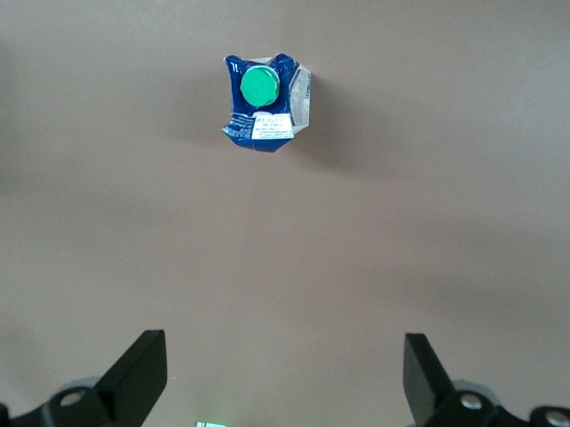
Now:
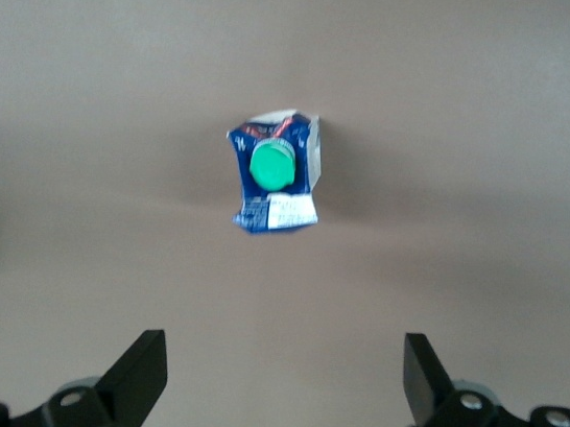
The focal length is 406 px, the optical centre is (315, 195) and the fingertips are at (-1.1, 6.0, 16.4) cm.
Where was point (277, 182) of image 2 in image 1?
[262, 100]
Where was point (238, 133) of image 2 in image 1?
[233, 58]
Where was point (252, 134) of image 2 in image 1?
[245, 61]
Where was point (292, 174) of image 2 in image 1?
[276, 95]
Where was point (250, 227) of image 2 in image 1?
[236, 137]
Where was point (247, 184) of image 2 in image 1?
[237, 100]
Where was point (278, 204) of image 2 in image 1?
[262, 120]
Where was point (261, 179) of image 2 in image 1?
[249, 96]
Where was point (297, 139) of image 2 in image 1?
[282, 66]
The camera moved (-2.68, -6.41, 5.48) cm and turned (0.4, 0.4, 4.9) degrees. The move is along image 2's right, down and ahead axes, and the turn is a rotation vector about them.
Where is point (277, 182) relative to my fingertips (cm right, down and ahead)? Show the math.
In image 1: (262, 100)
Lens distortion: small
Corrected for the turn = (262, 100) rotated by (-0.4, -0.4, -4.9) degrees = (251, 108)
Shift in y = 108 - 182 = -74 px
Pixels from centre = 108 - 195 = -87 px
Depth = (focal length × move down - pixels from centre × move ahead) / shift = (406 × (-6.41) - (-87) × 5.48) / (-74) = (-2602.46 - (-476.76)) / (-74) = -2125.7 / (-74) = 28.7 cm
Right of the camera = (x - centre x) × depth / focal length = (277 - 315) × 28.7 / 406 = -2.7 cm
Down from the camera = (y - centre y) × depth / focal length = (182 - 195) × 28.7 / 406 = -0.9 cm
Offset = (right, down, depth) - fingertips = (-2.7, -0.9, 28.7) - (-1.1, 6.0, 16.4) = (-1.6, -6.9, 12.3) cm
Between the fingers? no
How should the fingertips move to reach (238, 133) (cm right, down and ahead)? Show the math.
In image 1: (233, 58)
Lens distortion: small
Corrected for the turn = (233, 58) rotated by (-0.4, -0.4, -4.9) degrees = (219, 69)
Shift in y = 69 - 133 = -64 px
Pixels from centre = 69 - 195 = -126 px
Depth = (focal length × move down - pixels from centre × move ahead) / shift = (406 × (-6.41) - (-126) × 5.48) / (-64) = (-2602.46 - (-690.48)) / (-64) = -1911.98 / (-64) = 29.9 cm
Right of the camera = (x - centre x) × depth / focal length = (238 - 315) × 29.9 / 406 = -5.7 cm
Down from the camera = (y - centre y) × depth / focal length = (133 - 195) × 29.9 / 406 = -4.6 cm
Offset = (right, down, depth) - fingertips = (-5.7, -4.6, 29.9) - (-1.1, 6.0, 16.4) = (-4.6, -10.6, 13.5) cm
Between the fingers? no
